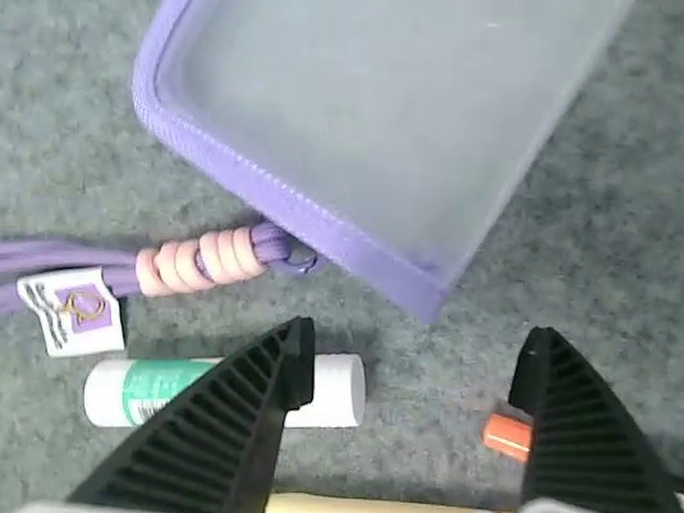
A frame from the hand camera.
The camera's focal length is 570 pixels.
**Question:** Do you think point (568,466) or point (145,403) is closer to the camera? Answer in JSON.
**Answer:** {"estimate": "point (568,466)"}

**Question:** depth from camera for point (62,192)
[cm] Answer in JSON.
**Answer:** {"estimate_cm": 20.7}

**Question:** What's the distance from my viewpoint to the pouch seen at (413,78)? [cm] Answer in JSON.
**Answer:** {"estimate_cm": 17.9}

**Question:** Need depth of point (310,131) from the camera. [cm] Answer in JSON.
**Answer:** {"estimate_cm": 18.6}

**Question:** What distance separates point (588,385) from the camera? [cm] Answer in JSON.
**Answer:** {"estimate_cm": 10.4}

